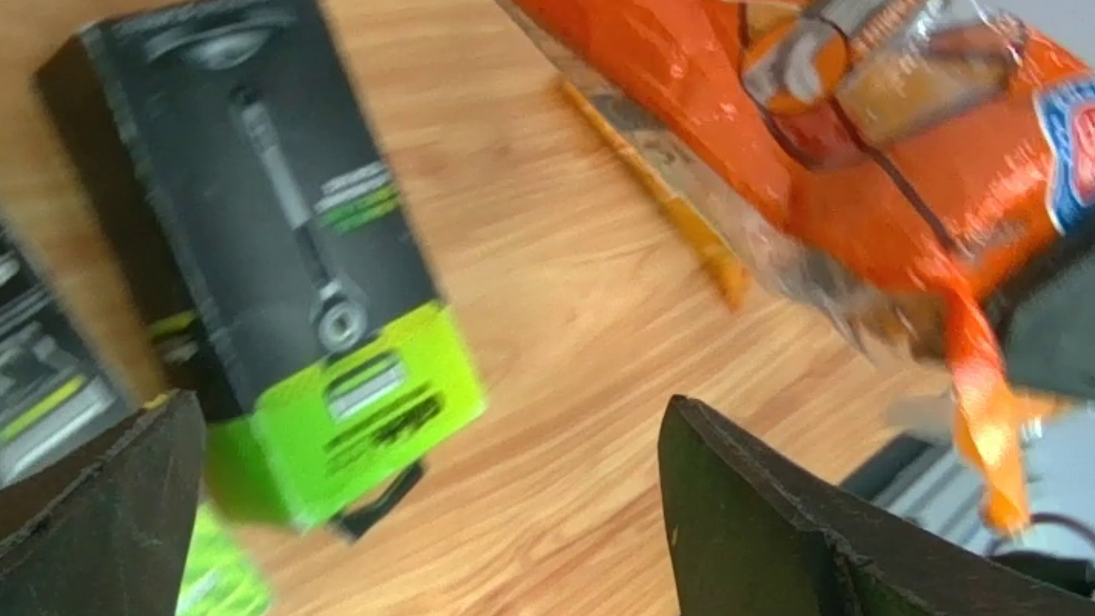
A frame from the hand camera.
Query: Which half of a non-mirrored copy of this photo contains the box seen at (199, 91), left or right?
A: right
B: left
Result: B
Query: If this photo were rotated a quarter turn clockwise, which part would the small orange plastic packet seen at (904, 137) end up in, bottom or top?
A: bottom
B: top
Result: A
